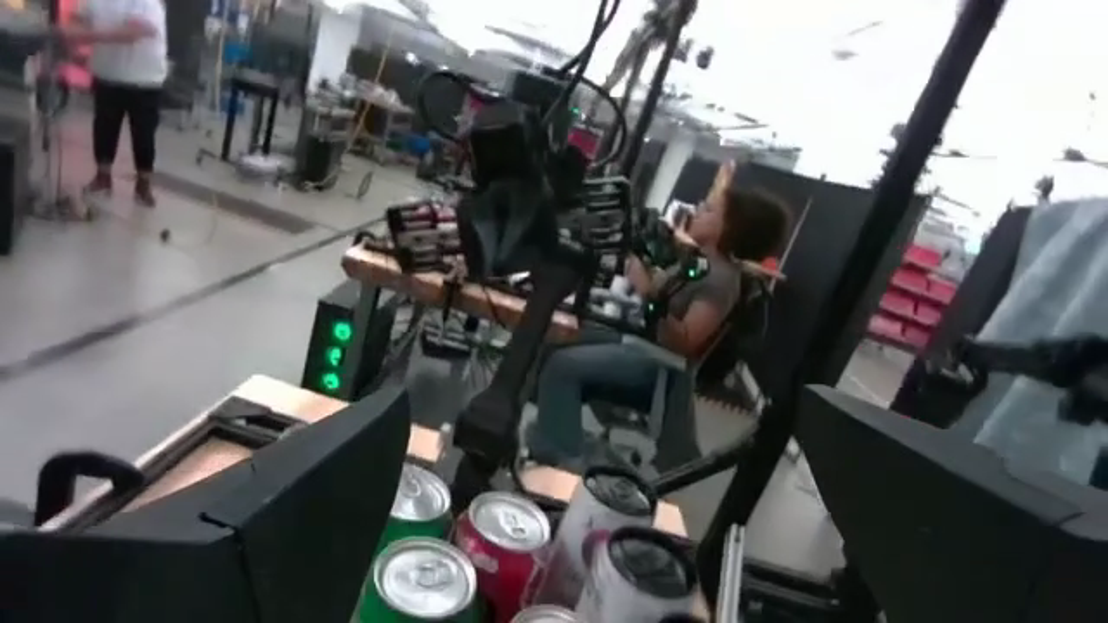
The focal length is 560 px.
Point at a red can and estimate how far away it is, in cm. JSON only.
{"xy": [502, 530], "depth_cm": 35.7}
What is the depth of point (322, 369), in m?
2.28
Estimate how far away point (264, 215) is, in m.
4.78
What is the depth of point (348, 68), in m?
5.30
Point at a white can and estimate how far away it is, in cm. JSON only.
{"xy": [613, 502], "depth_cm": 36.4}
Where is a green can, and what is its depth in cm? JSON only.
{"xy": [421, 502], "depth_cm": 35.0}
